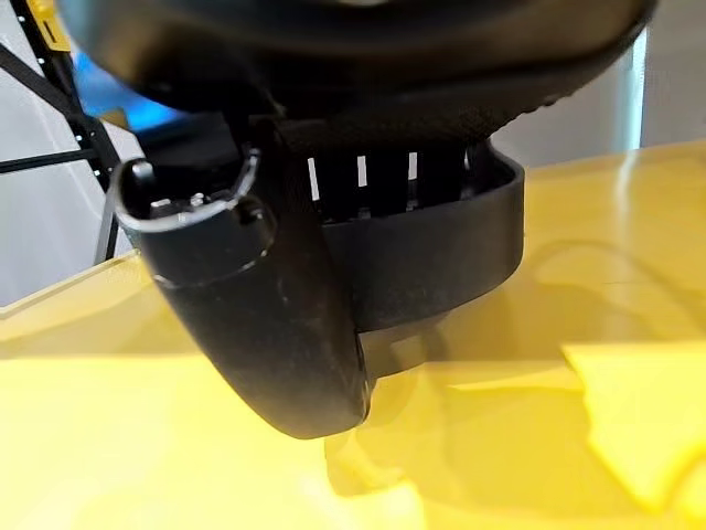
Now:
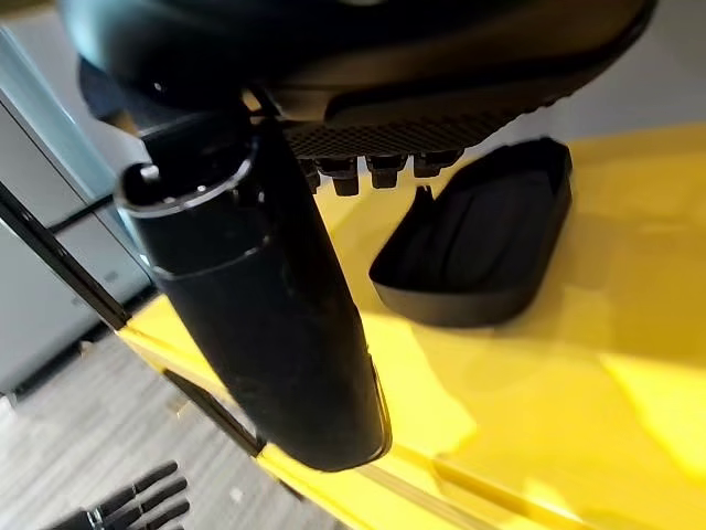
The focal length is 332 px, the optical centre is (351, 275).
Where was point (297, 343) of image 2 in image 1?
on the gripper
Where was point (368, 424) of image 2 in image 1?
on the gripper
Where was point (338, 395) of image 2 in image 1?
on the gripper
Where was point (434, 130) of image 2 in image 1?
on the gripper
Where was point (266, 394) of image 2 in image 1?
on the gripper
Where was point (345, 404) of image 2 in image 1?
on the gripper
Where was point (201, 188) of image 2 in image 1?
on the gripper
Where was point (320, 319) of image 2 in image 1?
on the gripper
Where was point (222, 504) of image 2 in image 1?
out of view
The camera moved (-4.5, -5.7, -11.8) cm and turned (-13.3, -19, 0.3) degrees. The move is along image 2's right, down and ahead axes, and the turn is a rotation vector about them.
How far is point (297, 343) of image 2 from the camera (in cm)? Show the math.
In image 1: it moves with the camera, so can't triangulate
Depth by eye ≈ 6.3 cm
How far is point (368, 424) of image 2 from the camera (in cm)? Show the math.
In image 1: it moves with the camera, so can't triangulate
Depth by eye ≈ 8.1 cm
